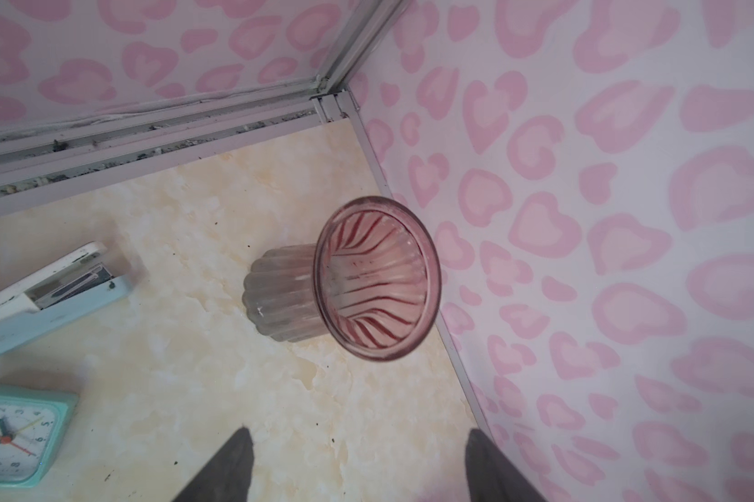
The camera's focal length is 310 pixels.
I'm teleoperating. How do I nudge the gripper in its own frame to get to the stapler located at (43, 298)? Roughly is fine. Left by 25 cm / down by 4 cm / forward by 15 cm.
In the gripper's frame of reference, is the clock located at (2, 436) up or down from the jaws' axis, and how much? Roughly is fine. Down by 12 cm.
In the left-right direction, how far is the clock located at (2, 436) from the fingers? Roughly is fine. Left by 26 cm.
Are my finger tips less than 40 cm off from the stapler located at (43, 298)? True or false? True.
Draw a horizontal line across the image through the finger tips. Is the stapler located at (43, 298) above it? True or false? True.
